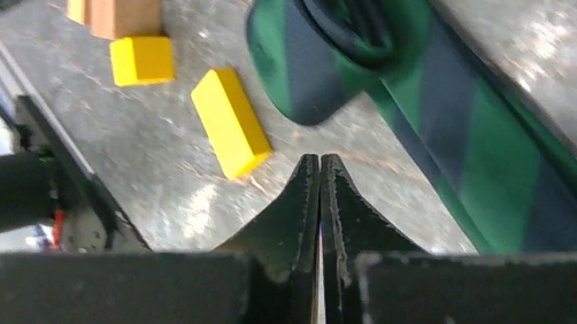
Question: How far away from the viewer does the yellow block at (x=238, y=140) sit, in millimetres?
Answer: 238 mm

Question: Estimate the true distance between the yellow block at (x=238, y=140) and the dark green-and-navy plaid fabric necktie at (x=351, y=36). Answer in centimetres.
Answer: 10.2 cm

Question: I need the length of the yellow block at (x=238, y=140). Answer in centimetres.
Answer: 5.3 cm

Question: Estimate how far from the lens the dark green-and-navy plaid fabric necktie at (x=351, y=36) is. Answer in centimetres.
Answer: 15.7 cm

